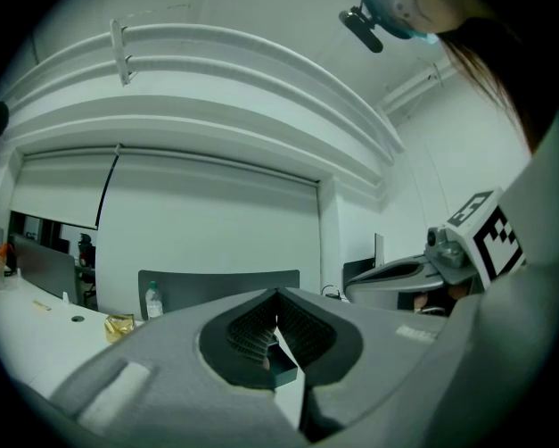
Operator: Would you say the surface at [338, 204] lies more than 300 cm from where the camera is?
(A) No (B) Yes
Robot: (A)
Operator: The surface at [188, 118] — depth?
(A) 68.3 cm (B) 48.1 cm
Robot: (A)
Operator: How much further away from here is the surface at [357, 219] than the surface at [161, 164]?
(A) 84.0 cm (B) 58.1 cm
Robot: (B)
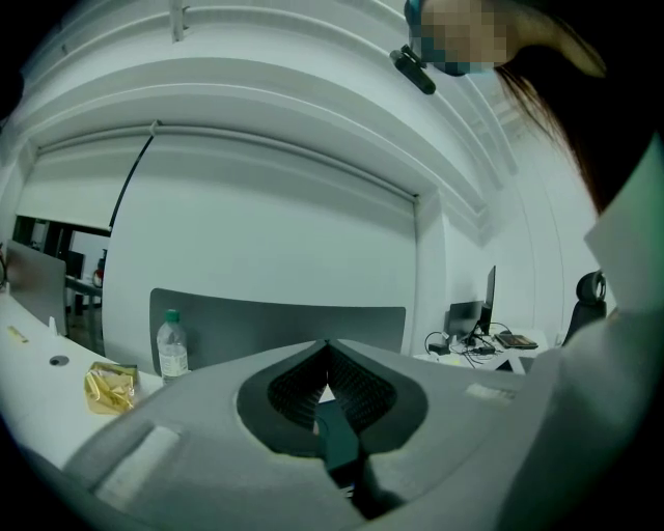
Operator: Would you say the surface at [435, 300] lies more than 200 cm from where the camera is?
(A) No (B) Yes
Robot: (A)
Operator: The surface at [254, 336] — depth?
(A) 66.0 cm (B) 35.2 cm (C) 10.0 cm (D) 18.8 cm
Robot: (B)
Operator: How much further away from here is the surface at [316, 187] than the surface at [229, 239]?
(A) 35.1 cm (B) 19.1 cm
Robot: (B)
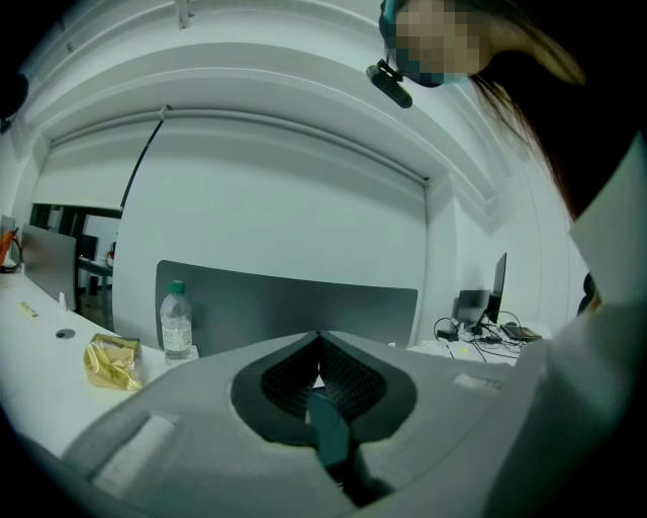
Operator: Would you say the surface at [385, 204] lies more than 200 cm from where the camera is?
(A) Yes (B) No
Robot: (B)
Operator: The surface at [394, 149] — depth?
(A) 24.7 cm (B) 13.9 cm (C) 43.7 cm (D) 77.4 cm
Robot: (D)
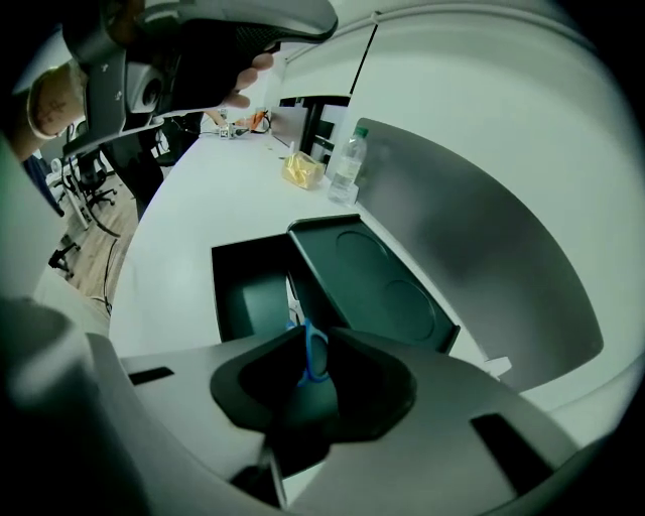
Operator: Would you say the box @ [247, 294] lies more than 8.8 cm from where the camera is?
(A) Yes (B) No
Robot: (A)
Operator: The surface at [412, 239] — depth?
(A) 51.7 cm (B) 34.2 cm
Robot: (B)
